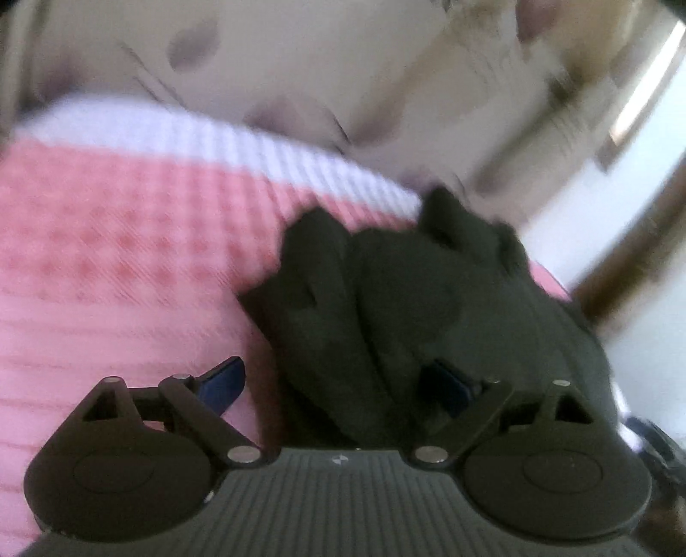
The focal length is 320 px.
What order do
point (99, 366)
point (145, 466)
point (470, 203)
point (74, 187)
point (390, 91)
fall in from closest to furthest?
point (145, 466)
point (99, 366)
point (74, 187)
point (390, 91)
point (470, 203)

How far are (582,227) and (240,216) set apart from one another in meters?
0.91

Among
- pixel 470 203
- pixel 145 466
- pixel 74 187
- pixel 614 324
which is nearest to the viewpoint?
pixel 145 466

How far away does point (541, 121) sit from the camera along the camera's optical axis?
0.41 meters

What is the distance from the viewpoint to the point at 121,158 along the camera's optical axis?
0.20 meters

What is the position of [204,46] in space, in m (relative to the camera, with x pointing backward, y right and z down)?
(-0.253, -0.148, -0.266)

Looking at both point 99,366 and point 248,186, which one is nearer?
point 99,366

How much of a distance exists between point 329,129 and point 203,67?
181 millimetres

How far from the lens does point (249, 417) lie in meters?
0.14

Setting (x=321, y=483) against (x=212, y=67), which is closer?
(x=321, y=483)

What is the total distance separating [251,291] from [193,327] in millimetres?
44

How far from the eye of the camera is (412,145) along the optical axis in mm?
409

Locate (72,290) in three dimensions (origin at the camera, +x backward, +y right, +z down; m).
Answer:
(-0.123, -0.138, 0.001)

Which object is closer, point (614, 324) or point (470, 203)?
point (470, 203)

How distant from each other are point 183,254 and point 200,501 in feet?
0.54

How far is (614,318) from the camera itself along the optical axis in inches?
44.99

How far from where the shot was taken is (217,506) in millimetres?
44

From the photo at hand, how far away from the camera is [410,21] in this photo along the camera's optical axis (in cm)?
27.6

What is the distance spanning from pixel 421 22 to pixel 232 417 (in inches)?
16.98

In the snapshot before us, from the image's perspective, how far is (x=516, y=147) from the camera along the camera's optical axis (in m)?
0.44

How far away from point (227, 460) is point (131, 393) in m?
0.05

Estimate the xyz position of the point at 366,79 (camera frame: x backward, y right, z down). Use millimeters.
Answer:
(-333, 32, -256)

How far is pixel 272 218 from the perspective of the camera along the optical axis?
0.837ft
